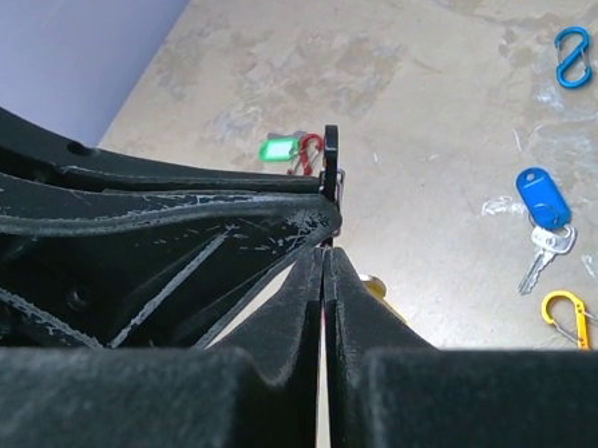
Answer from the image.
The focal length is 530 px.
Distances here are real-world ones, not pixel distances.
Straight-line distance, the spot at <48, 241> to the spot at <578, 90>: 346 mm.
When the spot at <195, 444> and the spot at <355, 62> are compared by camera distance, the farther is the spot at <355, 62>.
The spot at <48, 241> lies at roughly 147 mm from the camera.
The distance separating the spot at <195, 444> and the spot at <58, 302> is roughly 134 mm.
